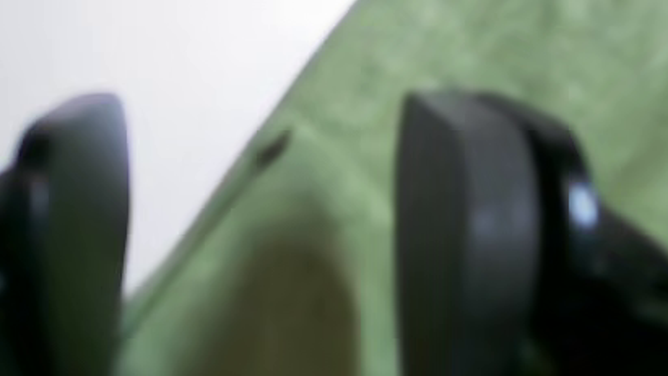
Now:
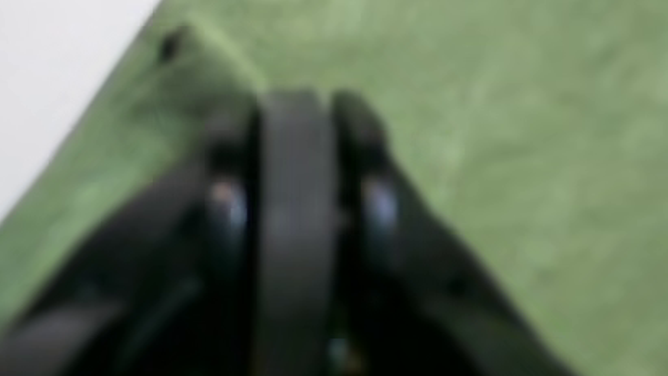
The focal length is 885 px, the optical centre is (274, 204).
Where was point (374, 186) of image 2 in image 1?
on the gripper
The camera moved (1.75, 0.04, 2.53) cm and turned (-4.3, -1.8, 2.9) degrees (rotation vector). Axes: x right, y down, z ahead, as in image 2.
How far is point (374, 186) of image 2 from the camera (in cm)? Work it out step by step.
Match in image 1: it moves with the camera, so can't triangulate
Estimated depth ~ 9.9 cm
